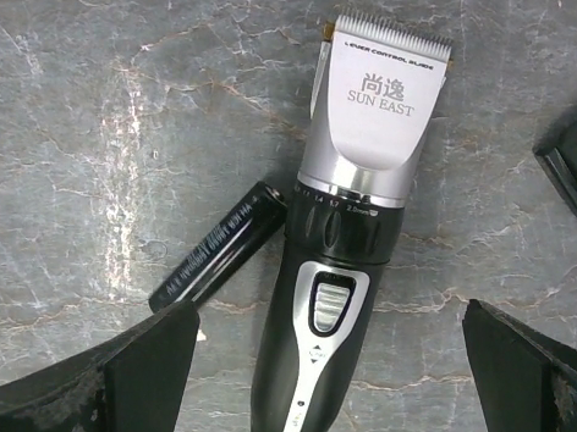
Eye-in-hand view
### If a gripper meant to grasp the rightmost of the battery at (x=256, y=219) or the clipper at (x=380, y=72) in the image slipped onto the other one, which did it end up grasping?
The battery.

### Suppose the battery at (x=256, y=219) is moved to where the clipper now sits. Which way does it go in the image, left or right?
Right.

